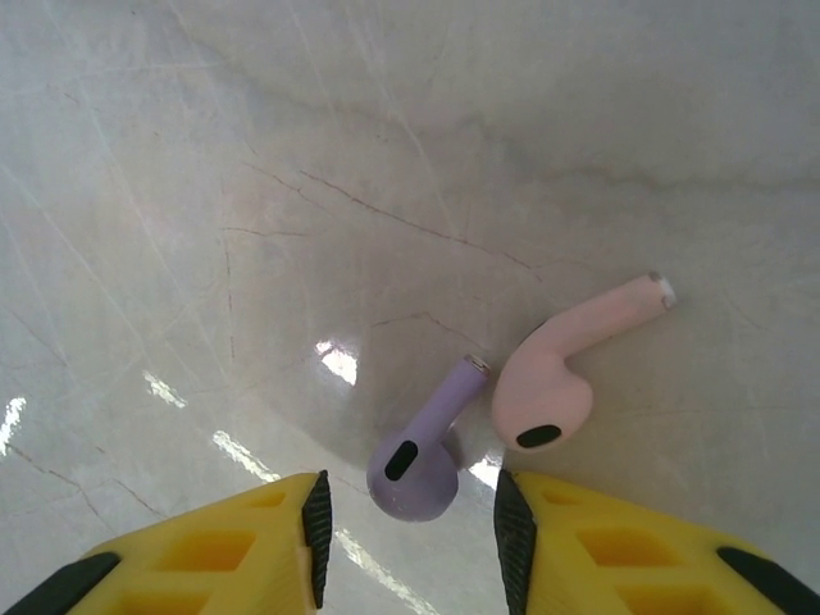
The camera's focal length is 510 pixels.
To shove the pink earbud at (554, 385) toward the middle of the image, which side of it do you press on, left or right? Right
Swinging the camera right or left: which one points it more at the pink earbud at (554, 385)? Right
